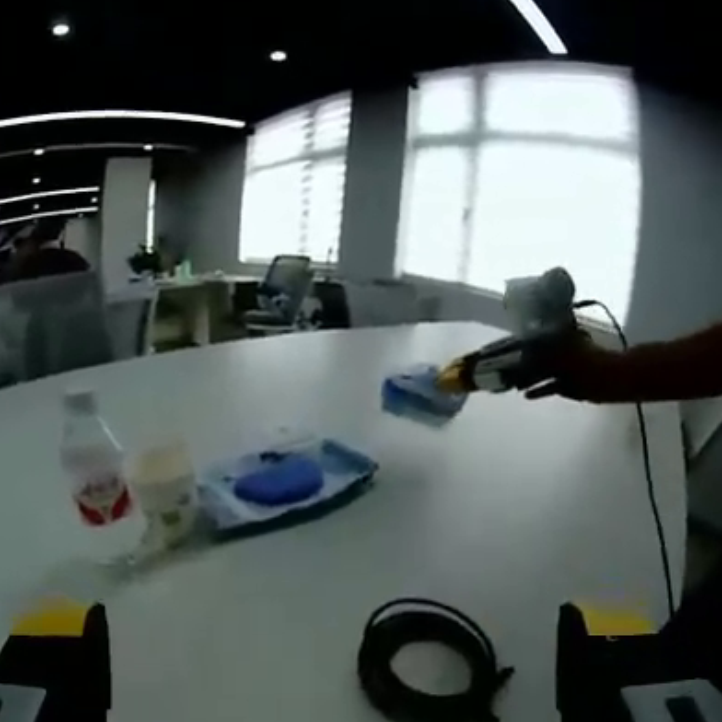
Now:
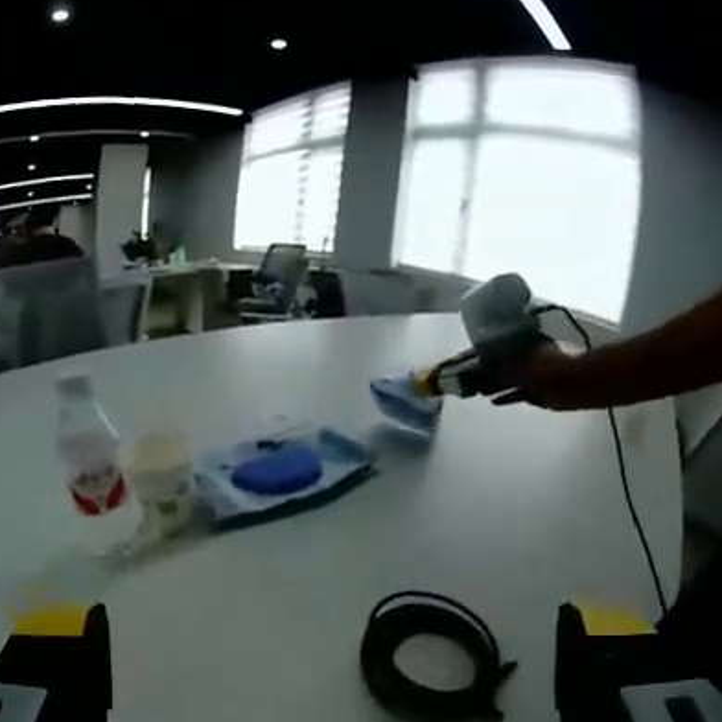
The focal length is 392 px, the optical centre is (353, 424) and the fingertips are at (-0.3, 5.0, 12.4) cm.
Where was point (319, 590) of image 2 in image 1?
[318, 598]
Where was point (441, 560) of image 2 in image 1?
[441, 567]
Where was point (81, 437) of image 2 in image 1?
[86, 451]
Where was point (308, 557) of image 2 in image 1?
[308, 566]
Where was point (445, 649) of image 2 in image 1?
[442, 655]
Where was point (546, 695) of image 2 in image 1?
[544, 698]
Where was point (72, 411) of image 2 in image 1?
[77, 426]
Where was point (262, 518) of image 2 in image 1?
[263, 528]
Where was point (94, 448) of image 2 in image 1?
[99, 462]
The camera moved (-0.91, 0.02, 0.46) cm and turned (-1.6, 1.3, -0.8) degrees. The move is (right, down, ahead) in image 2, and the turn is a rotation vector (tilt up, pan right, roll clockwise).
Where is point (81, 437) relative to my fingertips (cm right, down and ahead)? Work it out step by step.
In image 1: (86, 451)
Lens distortion: too large to triangulate
Estimated depth: about 24.1 cm
Right of the camera: about -20.3 cm
Down from the camera: about 1.0 cm
From the fingertips = (right, down, depth) - fingertips = (-20.3, 1.0, 24.1) - (-0.3, 5.0, 12.4) = (-20.0, -4.0, 11.7) cm
Would closing now pinch that exact spot? no
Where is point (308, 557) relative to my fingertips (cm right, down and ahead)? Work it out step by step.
In image 1: (308, 566)
Lens distortion: small
Without the rotation = (308, 566) rotated by (1.6, -1.3, 0.8) degrees = (298, 553)
Disparity in x = 298 - 308 = -10 px
Pixels from centre = 298 - 353 = -55 px
Depth = (focal length * move right - pixels from centre * move ahead) / disparity = (392 * (-0.91) - (-55) * 0.46) / (-10) = (-356.72 - (-25.3)) / (-10) = -331.42 / (-10) = 33.1 cm
Right of the camera: about -4.0 cm
Down from the camera: about 11.8 cm
From the fingertips = (right, down, depth) - fingertips = (-4.0, 11.8, 33.1) - (-0.3, 5.0, 12.4) = (-3.7, 6.8, 20.7) cm
Would closing now pinch that exact spot? no
